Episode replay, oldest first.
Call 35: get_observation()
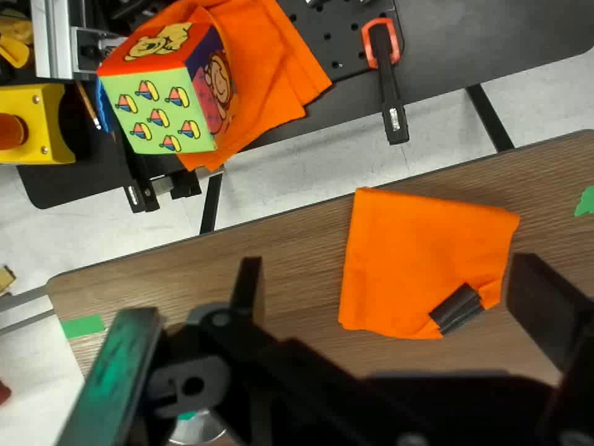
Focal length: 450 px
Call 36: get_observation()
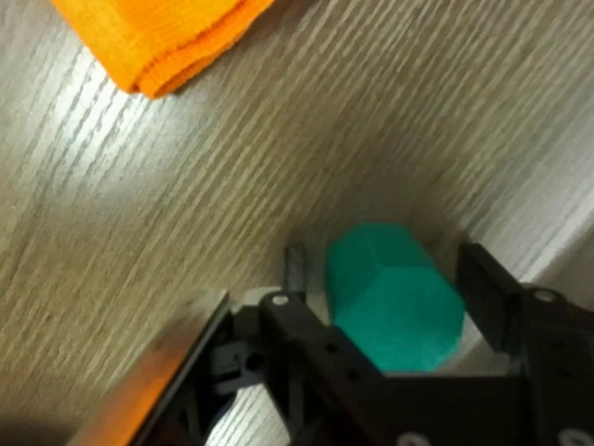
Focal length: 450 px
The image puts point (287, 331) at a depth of 10.5 centimeters.
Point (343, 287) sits 14.5 centimeters from the camera.
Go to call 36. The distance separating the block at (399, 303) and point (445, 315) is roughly 1.5 centimeters.
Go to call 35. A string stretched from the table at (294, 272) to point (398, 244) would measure 11.8 centimeters.
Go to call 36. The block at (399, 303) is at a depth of 13.5 centimeters.
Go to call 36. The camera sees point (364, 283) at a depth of 13.6 centimeters.
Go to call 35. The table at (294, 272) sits 49.6 centimeters from the camera.
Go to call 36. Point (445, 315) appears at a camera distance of 13.7 centimeters.
